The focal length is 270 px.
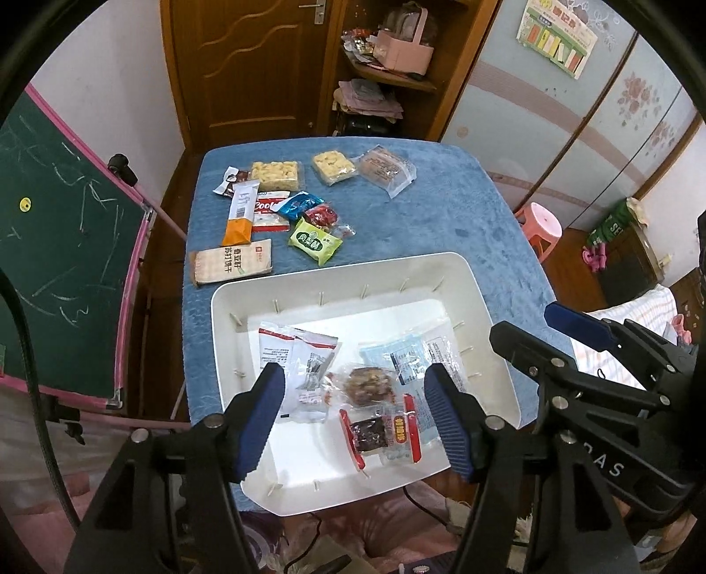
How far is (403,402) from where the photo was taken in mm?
307

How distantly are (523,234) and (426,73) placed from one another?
2.643ft

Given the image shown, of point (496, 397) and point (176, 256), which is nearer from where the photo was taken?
point (496, 397)

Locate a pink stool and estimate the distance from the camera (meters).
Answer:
(540,225), 1.128 meters

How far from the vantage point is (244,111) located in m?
1.212

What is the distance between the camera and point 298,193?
0.447m

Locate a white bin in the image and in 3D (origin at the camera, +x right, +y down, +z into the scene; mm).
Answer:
(339,274), at (-13, -29, 313)

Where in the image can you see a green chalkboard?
[58, 247]

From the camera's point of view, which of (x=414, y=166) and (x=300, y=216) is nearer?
(x=300, y=216)

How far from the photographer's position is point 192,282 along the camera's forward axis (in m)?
0.353

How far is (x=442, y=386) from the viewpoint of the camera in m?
0.100

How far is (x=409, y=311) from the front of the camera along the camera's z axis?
0.384 metres

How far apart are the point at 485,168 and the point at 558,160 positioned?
1.623 feet

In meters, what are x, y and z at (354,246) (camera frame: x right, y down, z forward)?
(0.006, -0.084, 0.419)

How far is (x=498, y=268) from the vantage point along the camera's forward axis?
0.451m

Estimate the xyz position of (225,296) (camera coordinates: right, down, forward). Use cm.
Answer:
(-13.9, -0.4, 27.8)

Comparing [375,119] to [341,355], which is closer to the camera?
[341,355]

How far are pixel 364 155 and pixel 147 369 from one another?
1.087m

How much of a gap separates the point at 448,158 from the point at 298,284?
52.0 cm

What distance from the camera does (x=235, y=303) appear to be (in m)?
0.299

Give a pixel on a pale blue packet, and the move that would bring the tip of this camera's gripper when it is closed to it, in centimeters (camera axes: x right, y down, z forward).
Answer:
(397,353), offset (5.9, 3.3, 20.4)
